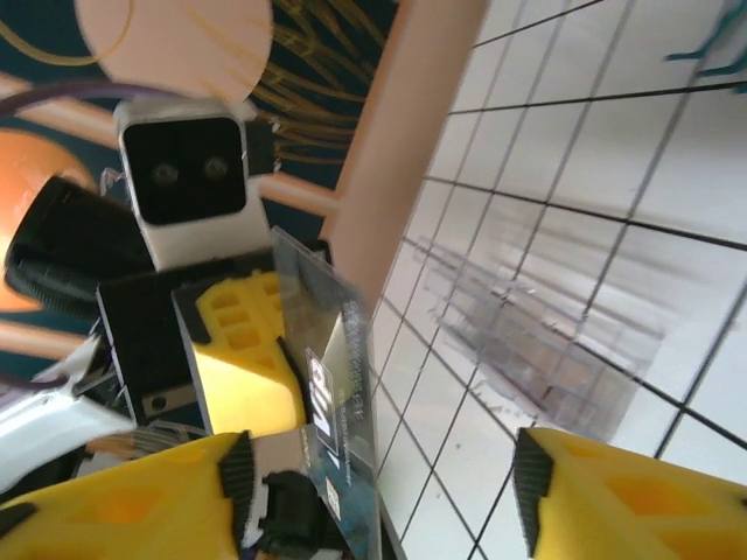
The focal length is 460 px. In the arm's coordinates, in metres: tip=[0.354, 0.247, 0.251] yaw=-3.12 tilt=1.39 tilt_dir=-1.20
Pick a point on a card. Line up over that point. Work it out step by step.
Card: at (339, 385)
Going straight down, the gripper lands: right of the picture
Error right in the picture ≈ -0.007 m
Error up in the picture ≈ 0.017 m
Picture right, in the arm's axes = (cos(yaw), sin(yaw)) = (cos(-3.12), sin(-3.12)) = (-1.000, -0.022)
Picture up, in the arm's axes = (-sin(yaw), cos(yaw)) = (0.022, -1.000)
Move = error right × picture right + error up × picture up = -0.007 × (-1.000, -0.022) + 0.017 × (0.022, -1.000) = (0.007, -0.017) m
Goal = tip + move = (0.354, 0.247) + (0.007, -0.017) = (0.361, 0.230) m
Length of the move = √(0.007² + (-0.017)²) = 0.018 m
Lined up to begin with (within 0.02 m)? 0.018 < 0.02, so yes
